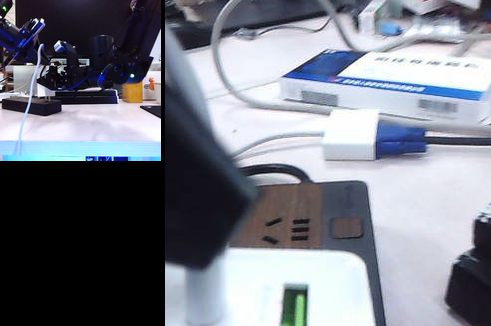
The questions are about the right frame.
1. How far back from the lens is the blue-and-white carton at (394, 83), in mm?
405mm or so.
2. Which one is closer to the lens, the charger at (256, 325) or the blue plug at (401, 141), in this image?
It's the charger.
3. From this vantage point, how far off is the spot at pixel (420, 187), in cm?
Close to 30.6cm.
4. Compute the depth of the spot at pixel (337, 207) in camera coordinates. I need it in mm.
The camera is 238mm from the spot at pixel (337, 207).
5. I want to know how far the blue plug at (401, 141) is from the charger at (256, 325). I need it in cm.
About 27.5cm apart.
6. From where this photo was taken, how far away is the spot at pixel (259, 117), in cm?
About 42.2cm from the camera.
